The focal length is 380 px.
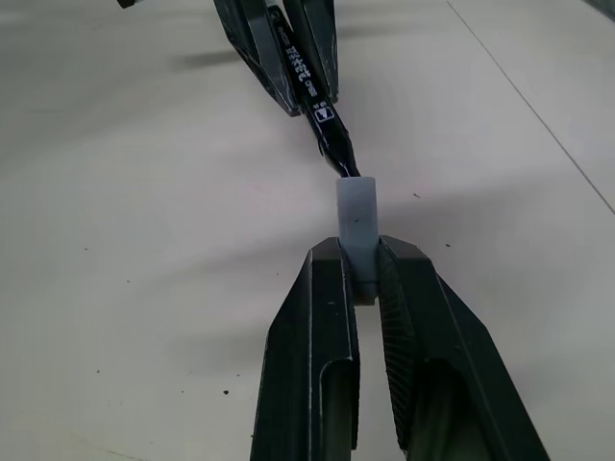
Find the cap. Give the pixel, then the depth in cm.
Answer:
[355, 220], 9.5 cm

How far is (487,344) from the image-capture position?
0.064m

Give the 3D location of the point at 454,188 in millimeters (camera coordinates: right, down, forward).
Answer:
(85, -23, 212)

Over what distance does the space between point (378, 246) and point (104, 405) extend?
0.118m

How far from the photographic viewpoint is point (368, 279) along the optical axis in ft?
0.302

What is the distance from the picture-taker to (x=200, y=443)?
5.34 inches

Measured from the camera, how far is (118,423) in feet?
0.444

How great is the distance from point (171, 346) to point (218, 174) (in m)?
0.087

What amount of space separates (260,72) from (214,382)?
11.7cm

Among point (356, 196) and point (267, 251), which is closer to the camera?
point (356, 196)

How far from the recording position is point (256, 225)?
0.184 m

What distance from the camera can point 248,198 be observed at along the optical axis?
0.190 metres

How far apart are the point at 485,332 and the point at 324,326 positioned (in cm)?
2.8

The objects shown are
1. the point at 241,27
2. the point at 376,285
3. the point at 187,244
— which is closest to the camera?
the point at 376,285

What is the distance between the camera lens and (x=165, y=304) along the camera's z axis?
15.8 cm

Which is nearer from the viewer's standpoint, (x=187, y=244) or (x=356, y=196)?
(x=356, y=196)

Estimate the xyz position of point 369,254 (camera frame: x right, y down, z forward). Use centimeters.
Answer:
(1.6, 0.6, 9.3)

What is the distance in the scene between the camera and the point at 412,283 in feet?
0.233
